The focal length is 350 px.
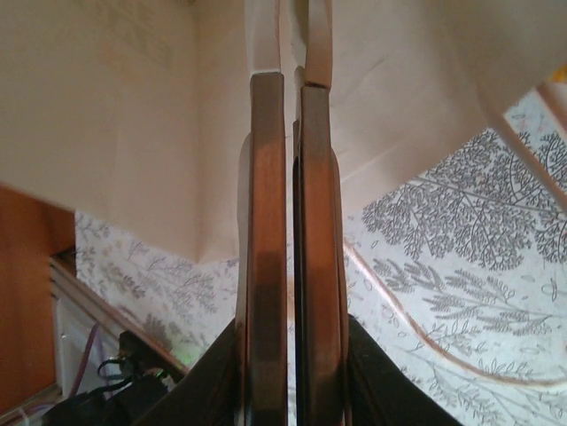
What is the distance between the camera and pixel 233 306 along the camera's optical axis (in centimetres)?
34.3

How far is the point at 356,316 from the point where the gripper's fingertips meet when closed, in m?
0.183

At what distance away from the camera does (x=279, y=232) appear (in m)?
0.079

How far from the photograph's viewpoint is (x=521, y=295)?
19.9 centimetres

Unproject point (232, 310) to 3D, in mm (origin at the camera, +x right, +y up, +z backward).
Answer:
(-52, -94, -345)

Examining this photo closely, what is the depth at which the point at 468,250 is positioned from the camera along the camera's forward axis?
211 millimetres

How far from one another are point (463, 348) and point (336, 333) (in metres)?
0.192

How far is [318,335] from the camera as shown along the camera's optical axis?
74 mm

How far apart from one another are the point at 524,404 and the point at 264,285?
224mm

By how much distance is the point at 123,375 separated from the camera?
0.448 meters

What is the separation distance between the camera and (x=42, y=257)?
56.6cm

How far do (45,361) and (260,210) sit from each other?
2.476 ft

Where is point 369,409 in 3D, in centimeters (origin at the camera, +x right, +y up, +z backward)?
(1.5, -3.5, -6.2)

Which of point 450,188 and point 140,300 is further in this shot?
point 140,300

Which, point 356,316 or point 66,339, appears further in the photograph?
point 66,339

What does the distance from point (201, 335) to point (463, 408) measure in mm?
262

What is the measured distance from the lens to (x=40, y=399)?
0.625 meters

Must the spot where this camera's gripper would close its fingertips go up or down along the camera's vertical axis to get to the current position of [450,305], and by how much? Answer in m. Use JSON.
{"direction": "down", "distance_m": 0.026}

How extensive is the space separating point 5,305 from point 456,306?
2.120ft

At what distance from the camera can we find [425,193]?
0.219 m

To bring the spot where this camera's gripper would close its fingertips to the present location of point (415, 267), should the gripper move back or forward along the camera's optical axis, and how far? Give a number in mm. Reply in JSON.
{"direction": "forward", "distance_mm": 136}

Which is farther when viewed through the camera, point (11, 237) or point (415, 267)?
point (11, 237)

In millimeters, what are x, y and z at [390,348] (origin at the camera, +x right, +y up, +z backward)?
(78, -97, -254)

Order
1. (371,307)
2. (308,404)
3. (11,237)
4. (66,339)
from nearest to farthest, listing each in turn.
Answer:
1. (308,404)
2. (371,307)
3. (11,237)
4. (66,339)

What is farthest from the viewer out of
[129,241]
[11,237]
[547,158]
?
[11,237]

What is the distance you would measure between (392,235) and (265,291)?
17.9 centimetres

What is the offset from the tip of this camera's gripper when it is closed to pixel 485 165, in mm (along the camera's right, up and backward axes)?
(114, 61, -102)
